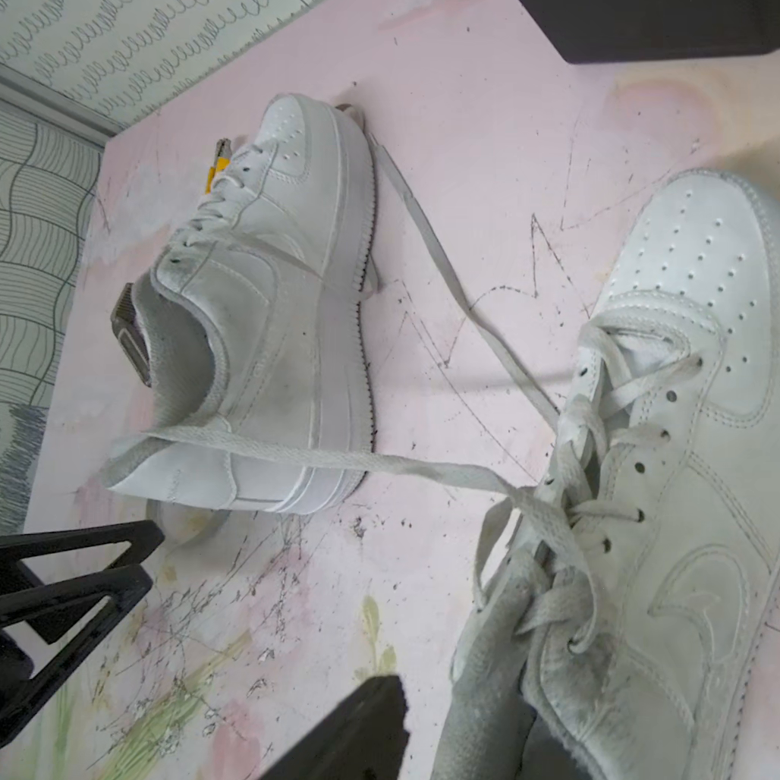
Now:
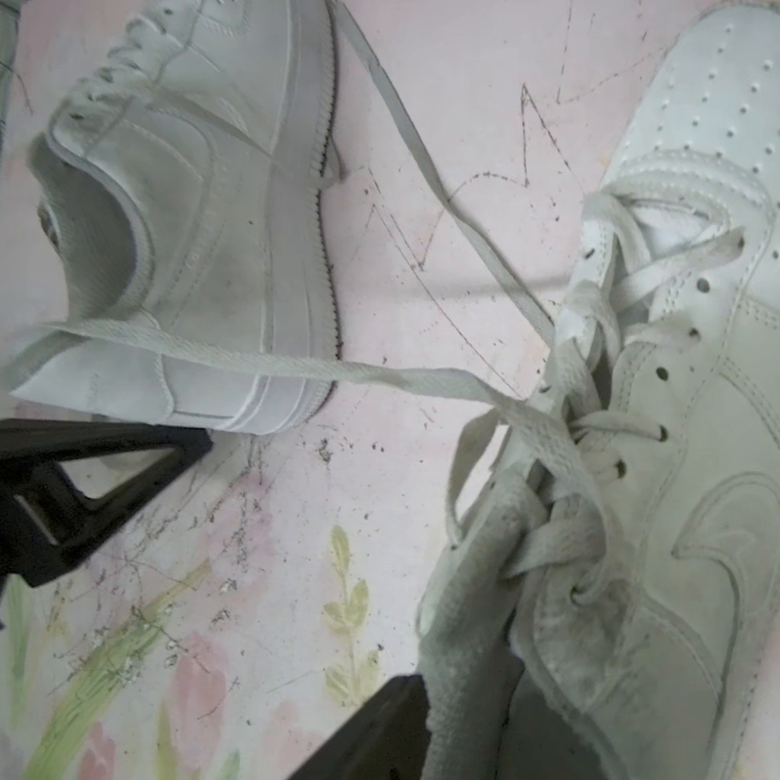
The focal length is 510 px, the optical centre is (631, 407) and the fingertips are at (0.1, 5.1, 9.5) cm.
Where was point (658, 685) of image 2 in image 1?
[638, 717]
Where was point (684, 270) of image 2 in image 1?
[656, 385]
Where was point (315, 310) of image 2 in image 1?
[354, 404]
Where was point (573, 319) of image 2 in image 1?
[570, 426]
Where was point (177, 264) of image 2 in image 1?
[246, 374]
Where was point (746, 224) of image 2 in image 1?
[703, 348]
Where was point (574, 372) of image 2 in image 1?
[570, 469]
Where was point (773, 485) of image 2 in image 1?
[733, 554]
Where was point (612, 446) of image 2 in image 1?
[600, 528]
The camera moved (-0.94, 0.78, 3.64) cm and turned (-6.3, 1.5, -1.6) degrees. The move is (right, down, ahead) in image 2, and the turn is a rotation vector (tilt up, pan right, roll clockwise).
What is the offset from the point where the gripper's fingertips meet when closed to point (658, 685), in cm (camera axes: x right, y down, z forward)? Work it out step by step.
In image 1: (638, 717)
Lens distortion: small
Without the rotation = (638, 717) rotated by (6.3, -1.5, 1.6) degrees = (617, 645)
Disparity in x = 617 − 658 = -41 px
Pixels from centre = 617 − 631 = -14 px
Depth = (focal length × move right − pixels from centre × move ahead) / disparity = (510 × (-0.94) − (-14) × 3.64) / (-41) = (-479.4 − (-50.96)) / (-41) = -428.44 / (-41) = 10.4 cm
Right of the camera ≈ 0.6 cm
Down from the camera ≈ 5.3 cm
Offset = (right, down, depth) − fingertips = (0.6, 5.3, 10.4) − (0.1, 5.1, 9.5) = (0.5, 0.2, 0.9) cm
Between the fingers? maybe
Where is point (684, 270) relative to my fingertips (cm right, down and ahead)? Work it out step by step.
In image 1: (656, 385)
Lens distortion: small, but non-square pixels can throw off triangulation
Depth by eye ≈ 14.7 cm
Right of the camera ≈ 1.5 cm
Down from the camera ≈ -3.7 cm
Offset = (right, down, depth) − fingertips = (1.5, -3.7, 14.7) − (0.1, 5.1, 9.5) = (1.4, -8.8, 5.2) cm
Between the fingers? no
